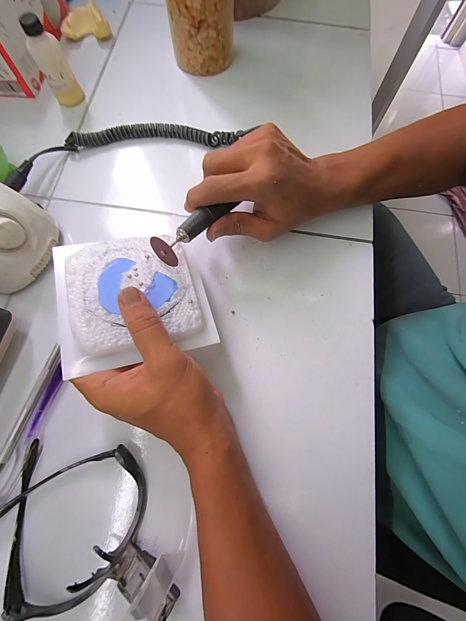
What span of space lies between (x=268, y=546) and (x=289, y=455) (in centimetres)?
7.6

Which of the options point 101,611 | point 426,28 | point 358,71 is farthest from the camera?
point 426,28

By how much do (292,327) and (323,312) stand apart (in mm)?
40

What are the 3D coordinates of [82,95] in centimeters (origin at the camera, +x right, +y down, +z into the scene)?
(-21.0, -30.1, 38.6)

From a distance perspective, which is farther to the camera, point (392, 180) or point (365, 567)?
point (392, 180)

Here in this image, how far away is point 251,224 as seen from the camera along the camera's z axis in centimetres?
27.6

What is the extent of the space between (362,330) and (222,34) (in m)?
0.431

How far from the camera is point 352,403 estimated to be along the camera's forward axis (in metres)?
0.271

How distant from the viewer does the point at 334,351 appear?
287 millimetres

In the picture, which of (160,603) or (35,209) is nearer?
(160,603)

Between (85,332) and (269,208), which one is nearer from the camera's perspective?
(85,332)

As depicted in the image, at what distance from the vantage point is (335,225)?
334 millimetres

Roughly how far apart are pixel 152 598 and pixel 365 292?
33.5 cm

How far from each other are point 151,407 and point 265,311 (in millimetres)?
156

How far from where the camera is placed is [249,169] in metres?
0.242

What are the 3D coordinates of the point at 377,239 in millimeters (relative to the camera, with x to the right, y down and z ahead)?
(318, -156, 596)

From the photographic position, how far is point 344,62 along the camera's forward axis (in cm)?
43.8

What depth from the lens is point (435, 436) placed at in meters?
0.211

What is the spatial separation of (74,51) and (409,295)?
0.729 m

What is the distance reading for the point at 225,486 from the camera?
19.5 centimetres

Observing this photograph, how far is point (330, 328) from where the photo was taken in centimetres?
29.3

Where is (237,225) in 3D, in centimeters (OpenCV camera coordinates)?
(0.5, -8.4, 27.0)

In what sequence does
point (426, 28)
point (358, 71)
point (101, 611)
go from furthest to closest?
1. point (426, 28)
2. point (358, 71)
3. point (101, 611)
